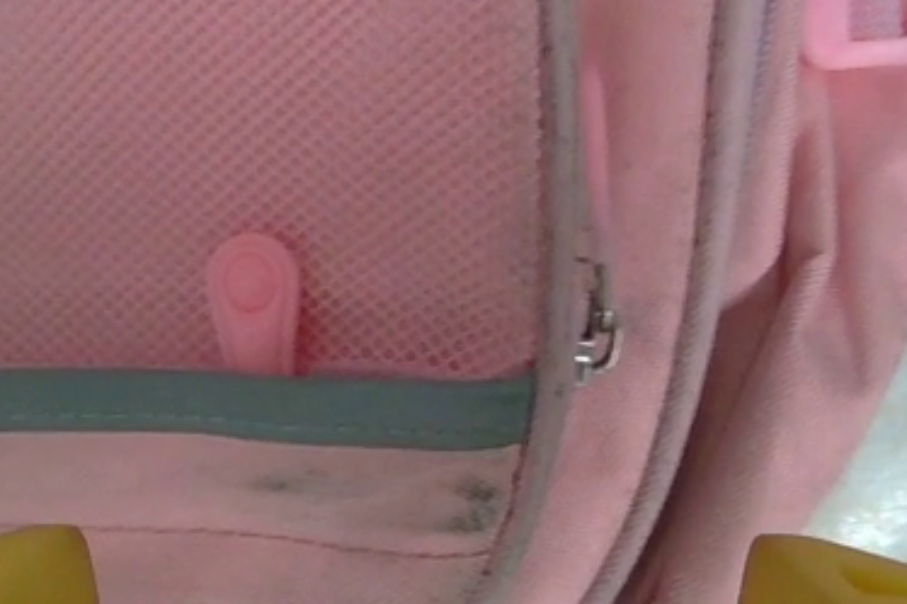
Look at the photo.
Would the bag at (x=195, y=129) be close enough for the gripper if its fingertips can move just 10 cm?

yes

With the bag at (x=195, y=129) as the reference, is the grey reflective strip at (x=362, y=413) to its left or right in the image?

right

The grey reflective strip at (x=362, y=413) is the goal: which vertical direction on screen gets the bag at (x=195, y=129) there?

down

